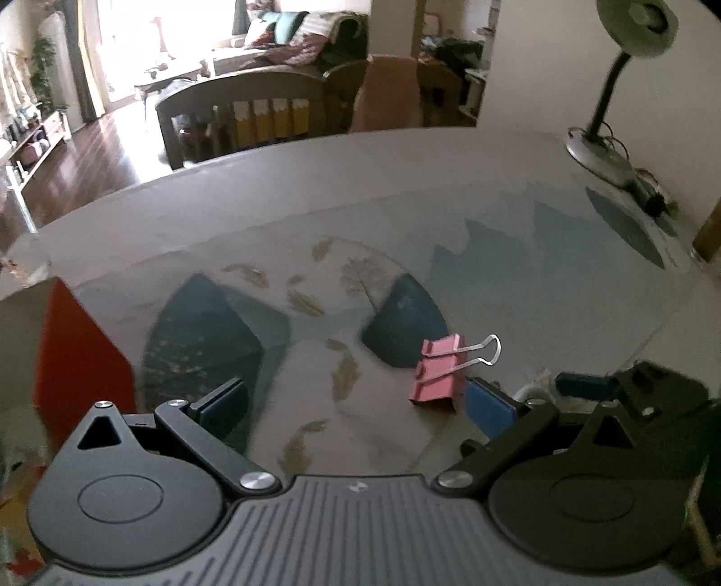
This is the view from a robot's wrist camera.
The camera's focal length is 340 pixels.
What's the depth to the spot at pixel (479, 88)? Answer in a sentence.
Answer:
Seen from the camera, the spot at pixel (479, 88) lies at a depth of 259 cm.
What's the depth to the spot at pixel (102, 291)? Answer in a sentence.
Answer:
Seen from the camera, the spot at pixel (102, 291) lies at a depth of 27 cm.
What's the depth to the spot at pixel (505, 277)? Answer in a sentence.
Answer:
Seen from the camera, the spot at pixel (505, 277) lies at a depth of 31 cm.
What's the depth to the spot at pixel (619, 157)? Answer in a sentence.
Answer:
Seen from the camera, the spot at pixel (619, 157) lies at a depth of 52 cm.
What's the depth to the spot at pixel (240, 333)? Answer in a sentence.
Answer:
Seen from the camera, the spot at pixel (240, 333) lies at a depth of 25 cm.
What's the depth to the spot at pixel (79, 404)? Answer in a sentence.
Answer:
Seen from the camera, the spot at pixel (79, 404) lies at a depth of 13 cm.
